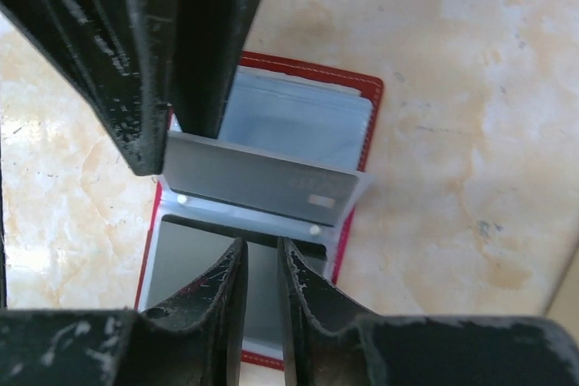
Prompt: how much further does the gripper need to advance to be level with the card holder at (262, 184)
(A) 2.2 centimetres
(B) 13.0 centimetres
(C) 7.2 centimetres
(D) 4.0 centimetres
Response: A

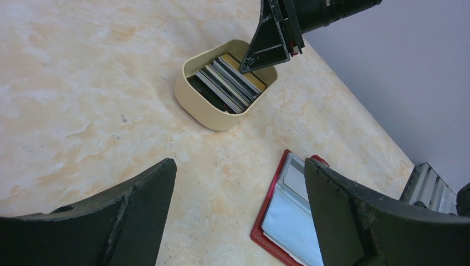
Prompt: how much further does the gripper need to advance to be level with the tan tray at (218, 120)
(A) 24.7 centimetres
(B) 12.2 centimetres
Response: B

